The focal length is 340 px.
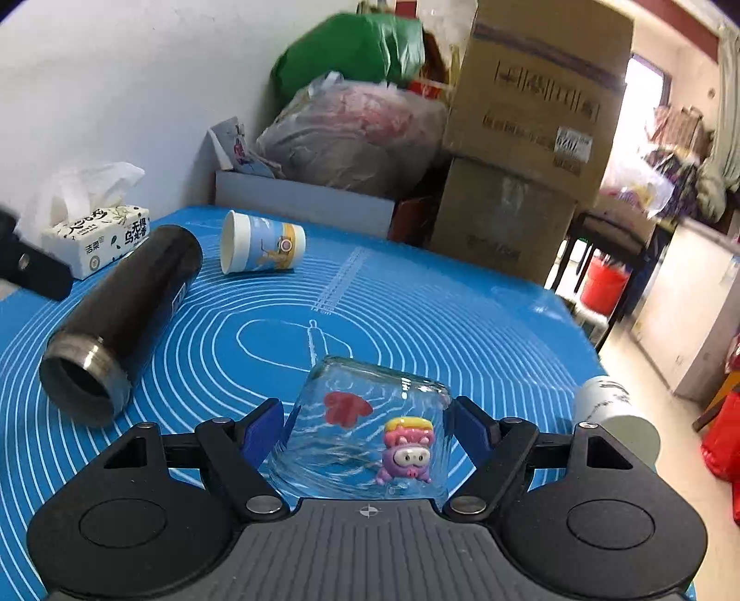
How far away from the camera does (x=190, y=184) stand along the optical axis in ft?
1.830

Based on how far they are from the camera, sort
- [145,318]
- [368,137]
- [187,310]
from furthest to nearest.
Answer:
[368,137]
[187,310]
[145,318]

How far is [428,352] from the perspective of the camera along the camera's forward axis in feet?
1.010

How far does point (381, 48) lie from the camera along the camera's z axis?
22.37 inches

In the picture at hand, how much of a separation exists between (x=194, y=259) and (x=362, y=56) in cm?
59.1

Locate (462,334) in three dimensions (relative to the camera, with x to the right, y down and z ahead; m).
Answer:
(0.096, 0.010, 0.350)

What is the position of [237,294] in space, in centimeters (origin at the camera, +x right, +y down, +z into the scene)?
(-13.2, -3.1, 33.0)

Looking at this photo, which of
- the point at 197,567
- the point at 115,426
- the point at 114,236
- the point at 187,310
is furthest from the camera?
the point at 114,236

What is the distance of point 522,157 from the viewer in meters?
0.441

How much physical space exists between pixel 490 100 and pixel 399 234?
282mm

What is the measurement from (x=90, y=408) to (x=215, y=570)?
0.184m

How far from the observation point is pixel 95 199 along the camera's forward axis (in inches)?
11.98

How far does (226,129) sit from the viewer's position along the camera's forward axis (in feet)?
1.659

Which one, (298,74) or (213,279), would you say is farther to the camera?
(298,74)

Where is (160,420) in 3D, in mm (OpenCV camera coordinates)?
(-131, 60, 183)

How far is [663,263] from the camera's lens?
5.041ft

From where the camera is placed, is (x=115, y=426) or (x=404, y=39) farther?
(x=404, y=39)

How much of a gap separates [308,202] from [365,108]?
0.218 m

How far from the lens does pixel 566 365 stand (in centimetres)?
33.7

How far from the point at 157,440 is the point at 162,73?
0.571 metres

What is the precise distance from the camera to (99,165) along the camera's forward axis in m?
0.329

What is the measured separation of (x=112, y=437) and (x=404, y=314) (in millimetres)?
289

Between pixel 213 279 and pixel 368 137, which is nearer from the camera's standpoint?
pixel 213 279
